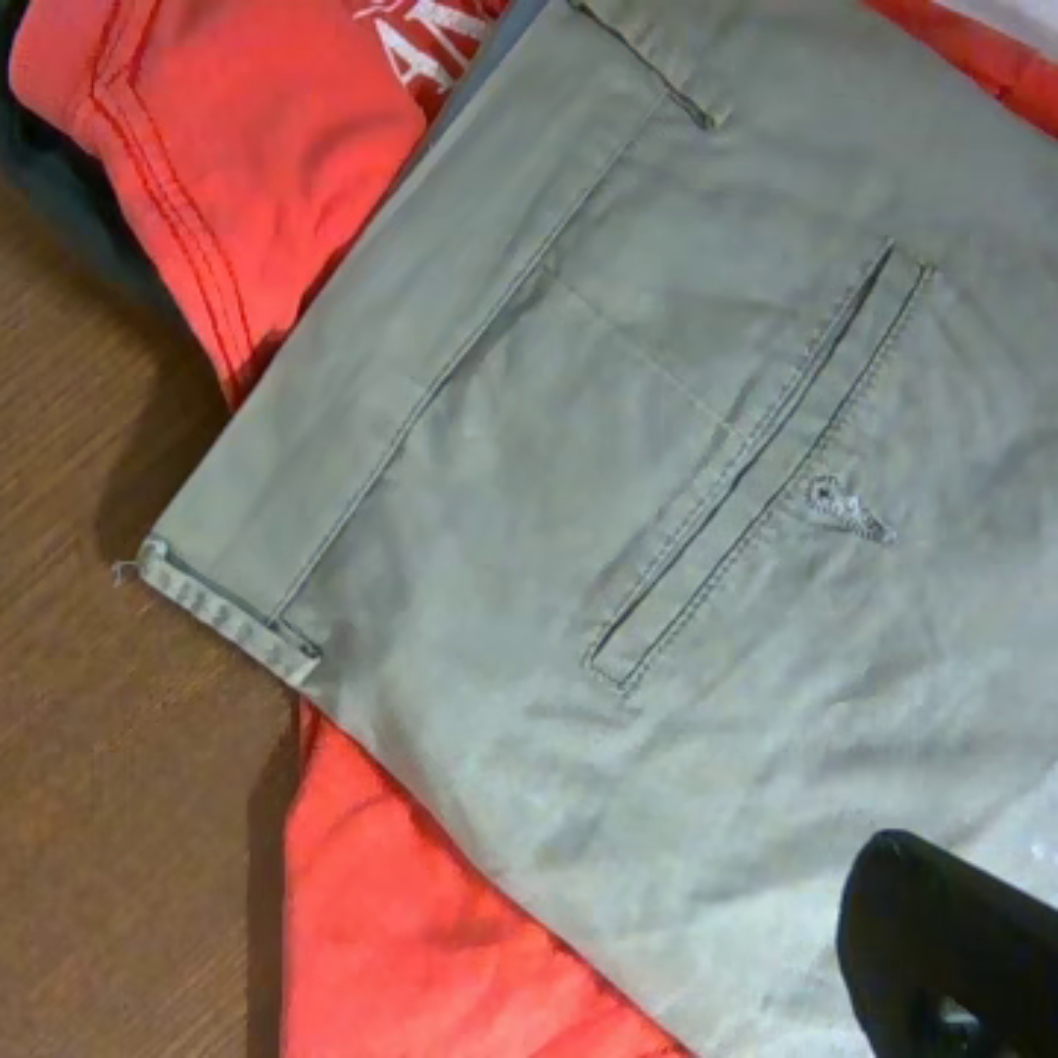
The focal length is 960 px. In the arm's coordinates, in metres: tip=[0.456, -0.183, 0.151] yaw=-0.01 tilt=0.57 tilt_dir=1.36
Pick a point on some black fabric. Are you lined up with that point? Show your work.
Black fabric: at (63, 180)
Spot straight below the gripper: (322, 736)
Offset right in the image ≈ -0.062 m
Offset up in the image ≈ 0.125 m
Image right, in the arm's axes = (cos(yaw), sin(yaw)) = (cos(-0.01), sin(-0.01)) = (1.000, -0.010)
Image up, in the arm's axes = (-sin(yaw), cos(yaw)) = (0.010, 1.000)
Move = offset right × image right + offset up × image up = -0.062 × (1.000, -0.010) + 0.125 × (0.010, 1.000) = (-0.061, 0.126) m
Target = tip + move = (0.456, -0.183) + (-0.061, 0.126) = (0.395, -0.057) m
Distance to move = √((-0.061)² + 0.126²) = 0.140 m
Lined up (within 0.02 m)? 0.140 ≥ 0.02, so no
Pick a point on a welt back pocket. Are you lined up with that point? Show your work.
Welt back pocket: at (715, 512)
Spot straight below the gripper: (322, 736)
Offset right in the image ≈ 0.095 m
Offset up in the image ≈ 0.056 m
Image right, in the arm's axes = (cos(yaw), sin(yaw)) = (cos(-0.01), sin(-0.01)) = (1.000, -0.010)
Image up, in the arm's axes = (-sin(yaw), cos(yaw)) = (0.010, 1.000)
Move = offset right × image right + offset up × image up = 0.095 × (1.000, -0.010) + 0.056 × (0.010, 1.000) = (0.096, 0.055) m
Target = tip + move = (0.456, -0.183) + (0.096, 0.055) = (0.552, -0.128) m
Distance to move = √(0.096² + 0.055²) = 0.111 m
Lined up (within 0.02 m)? 0.111 ≥ 0.02, so no
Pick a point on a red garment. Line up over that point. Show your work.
Red garment: at (245, 119)
Spot straight below the gripper: (322, 736)
Offset right in the image ≈ -0.021 m
Offset up in the image ≈ 0.140 m
Image right, in the arm's axes = (cos(yaw), sin(yaw)) = (cos(-0.01), sin(-0.01)) = (1.000, -0.010)
Image up, in the arm's axes = (-sin(yaw), cos(yaw)) = (0.010, 1.000)
Move = offset right × image right + offset up × image up = -0.021 × (1.000, -0.010) + 0.140 × (0.010, 1.000) = (-0.020, 0.140) m
Target = tip + move = (0.456, -0.183) + (-0.020, 0.140) = (0.436, -0.043) m
Distance to move = √((-0.020)² + 0.140²) = 0.141 m
Lined up to begin with (within 0.02 m)? 0.141 ≥ 0.02, so no
